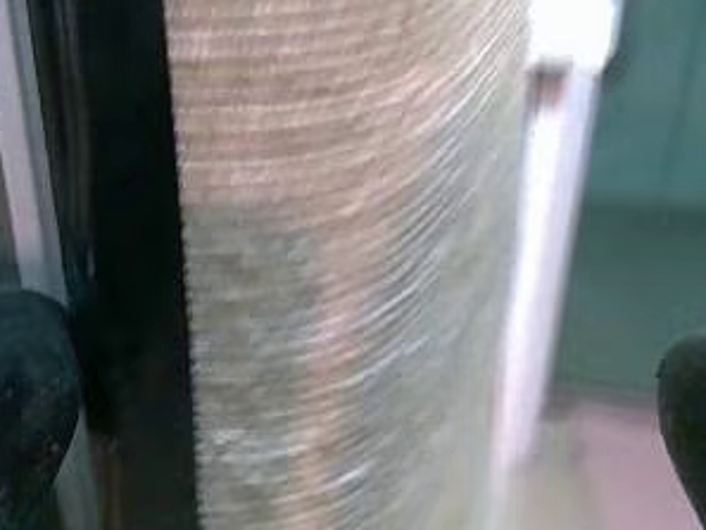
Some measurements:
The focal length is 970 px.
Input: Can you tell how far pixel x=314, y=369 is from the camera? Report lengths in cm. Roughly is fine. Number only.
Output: 10
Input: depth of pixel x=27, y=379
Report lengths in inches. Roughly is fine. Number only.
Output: 3
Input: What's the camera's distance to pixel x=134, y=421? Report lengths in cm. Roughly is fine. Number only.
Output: 10
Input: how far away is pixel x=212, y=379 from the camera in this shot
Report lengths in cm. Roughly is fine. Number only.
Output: 10
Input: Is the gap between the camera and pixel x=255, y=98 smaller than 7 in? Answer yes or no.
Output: yes
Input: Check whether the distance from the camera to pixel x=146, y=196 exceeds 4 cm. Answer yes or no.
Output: yes
